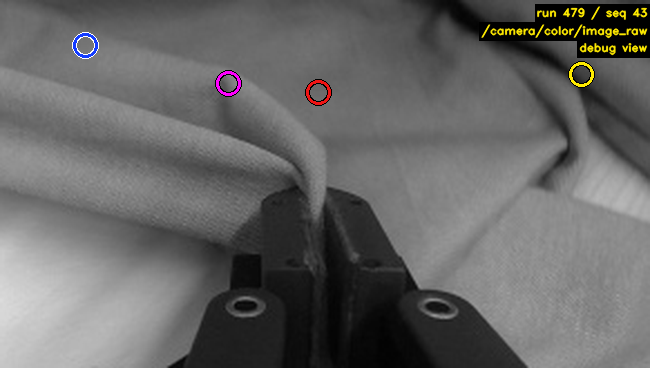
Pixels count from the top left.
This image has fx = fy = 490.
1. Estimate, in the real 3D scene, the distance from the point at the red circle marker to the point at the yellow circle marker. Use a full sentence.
The straight-line distance between the point at the red circle marker and the point at the yellow circle marker is 3.6 in.
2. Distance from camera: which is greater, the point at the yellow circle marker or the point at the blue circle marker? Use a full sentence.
Out of the point at the yellow circle marker and the point at the blue circle marker, the one further from the camera is the point at the yellow circle marker.
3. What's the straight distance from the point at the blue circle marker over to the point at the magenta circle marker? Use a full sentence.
Measured point to point, the point at the blue circle marker and the point at the magenta circle marker are 1.8 in apart.
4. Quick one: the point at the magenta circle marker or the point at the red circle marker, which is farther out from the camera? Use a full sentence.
Of the point at the red circle marker and the point at the magenta circle marker, the one sitting further away is the point at the red circle marker.
